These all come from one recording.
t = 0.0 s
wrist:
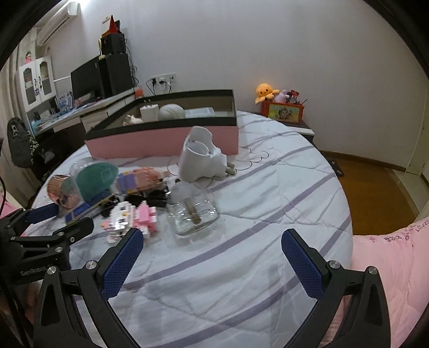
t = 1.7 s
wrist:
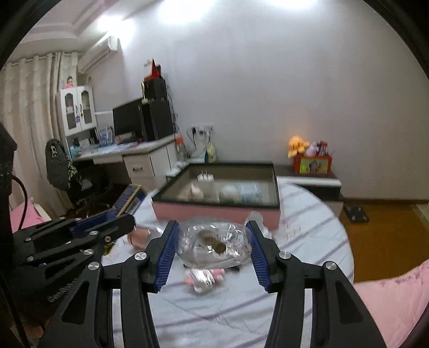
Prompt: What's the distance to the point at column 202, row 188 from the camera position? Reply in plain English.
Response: Relative to the camera, the point at column 202, row 188 sits at a depth of 17.0 inches.

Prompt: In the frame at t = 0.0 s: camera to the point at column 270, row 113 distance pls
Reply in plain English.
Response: The point at column 270, row 113 appears at a camera distance of 43.6 inches.

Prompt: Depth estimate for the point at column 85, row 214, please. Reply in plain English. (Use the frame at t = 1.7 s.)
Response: Measured from the camera, the point at column 85, row 214 is 64.5 inches away.

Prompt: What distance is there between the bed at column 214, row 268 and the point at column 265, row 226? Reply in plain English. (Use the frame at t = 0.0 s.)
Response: A string stretched from the bed at column 214, row 268 to the point at column 265, row 226 would measure 2.3 inches.

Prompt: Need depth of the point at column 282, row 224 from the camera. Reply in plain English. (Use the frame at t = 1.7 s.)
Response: The photo places the point at column 282, row 224 at a depth of 12.1 inches.

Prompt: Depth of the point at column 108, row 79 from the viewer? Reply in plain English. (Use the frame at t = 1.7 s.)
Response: From the lens, the point at column 108, row 79 is about 61.4 inches away.

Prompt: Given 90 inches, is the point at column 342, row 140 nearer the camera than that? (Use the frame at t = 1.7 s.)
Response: yep

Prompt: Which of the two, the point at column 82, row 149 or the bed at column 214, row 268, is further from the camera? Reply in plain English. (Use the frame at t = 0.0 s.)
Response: Between the point at column 82, row 149 and the bed at column 214, row 268, the more distant from the lens is the point at column 82, row 149.

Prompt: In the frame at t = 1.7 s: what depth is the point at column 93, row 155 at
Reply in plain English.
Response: The point at column 93, row 155 has a depth from the camera of 56.0 inches.

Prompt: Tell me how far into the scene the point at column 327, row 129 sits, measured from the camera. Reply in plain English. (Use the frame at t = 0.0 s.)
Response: The estimated depth of the point at column 327, row 129 from the camera is 50.2 inches.

